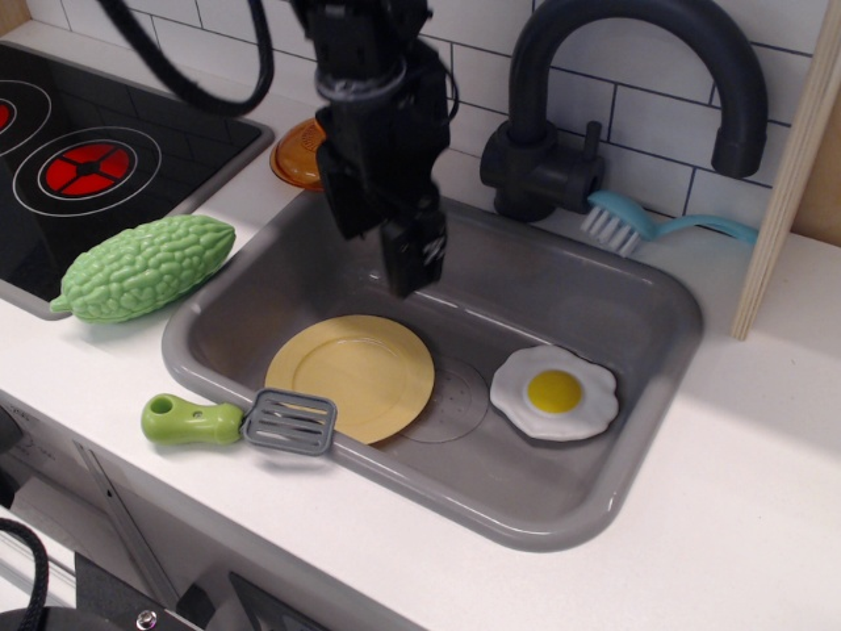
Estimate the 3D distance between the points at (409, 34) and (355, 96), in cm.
3.4
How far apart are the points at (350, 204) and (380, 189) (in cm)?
6.6
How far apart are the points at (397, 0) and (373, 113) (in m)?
0.050
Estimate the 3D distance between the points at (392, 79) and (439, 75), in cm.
2.5
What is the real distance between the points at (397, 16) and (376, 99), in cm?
3.5
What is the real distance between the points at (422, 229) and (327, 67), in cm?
8.0
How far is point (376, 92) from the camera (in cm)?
33.0
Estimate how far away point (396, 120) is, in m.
0.351
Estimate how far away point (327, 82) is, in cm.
33.8
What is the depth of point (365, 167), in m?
0.360
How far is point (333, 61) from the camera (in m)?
0.329
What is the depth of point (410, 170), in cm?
36.6
